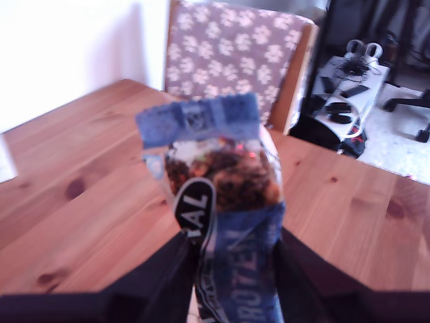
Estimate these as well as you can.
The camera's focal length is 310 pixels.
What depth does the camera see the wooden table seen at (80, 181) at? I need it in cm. About 46.9 centimetres
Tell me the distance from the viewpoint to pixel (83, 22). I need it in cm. About 61.7 centimetres
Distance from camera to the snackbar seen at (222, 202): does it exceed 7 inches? Nope
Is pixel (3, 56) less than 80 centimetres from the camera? Yep
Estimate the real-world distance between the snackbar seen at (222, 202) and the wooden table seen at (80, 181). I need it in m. About 0.424 metres
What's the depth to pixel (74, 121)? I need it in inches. About 23.7 inches
